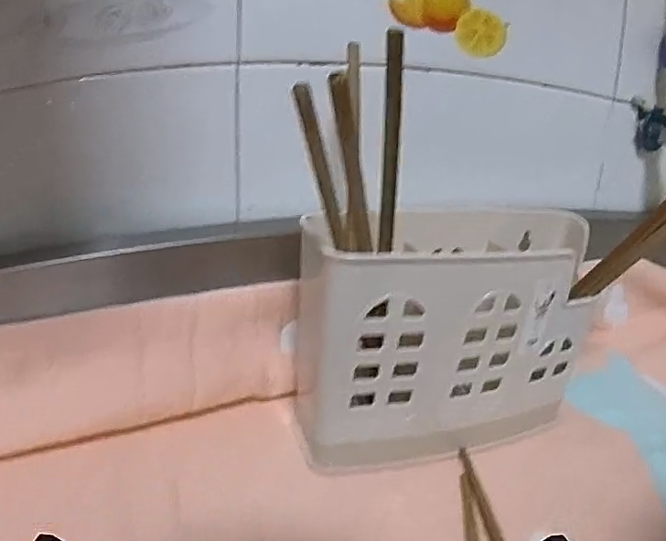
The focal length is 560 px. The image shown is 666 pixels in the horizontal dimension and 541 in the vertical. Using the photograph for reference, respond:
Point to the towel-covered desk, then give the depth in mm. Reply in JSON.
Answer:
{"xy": [203, 485], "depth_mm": 305}

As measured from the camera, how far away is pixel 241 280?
363 mm

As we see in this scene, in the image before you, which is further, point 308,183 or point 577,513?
point 308,183

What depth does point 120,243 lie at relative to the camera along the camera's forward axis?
13.21 inches

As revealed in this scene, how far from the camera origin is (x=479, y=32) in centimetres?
38.3

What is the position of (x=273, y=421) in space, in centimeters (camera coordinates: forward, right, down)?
(36.2, -3.9, 9.9)

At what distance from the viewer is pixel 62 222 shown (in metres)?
0.333

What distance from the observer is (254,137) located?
36.0 centimetres

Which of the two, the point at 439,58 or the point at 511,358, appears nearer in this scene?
the point at 511,358

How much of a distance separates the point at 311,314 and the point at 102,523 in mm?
166

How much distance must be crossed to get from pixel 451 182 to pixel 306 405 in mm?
208

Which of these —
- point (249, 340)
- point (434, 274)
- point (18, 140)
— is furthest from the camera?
point (249, 340)

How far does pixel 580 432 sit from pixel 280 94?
31.5 centimetres

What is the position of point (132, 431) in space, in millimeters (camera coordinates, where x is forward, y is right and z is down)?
(340, -131, 102)

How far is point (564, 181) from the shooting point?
1.536 feet

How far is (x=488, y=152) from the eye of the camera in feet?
1.408

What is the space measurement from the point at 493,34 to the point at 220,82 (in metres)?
0.204

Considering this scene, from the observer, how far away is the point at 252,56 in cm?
33.7
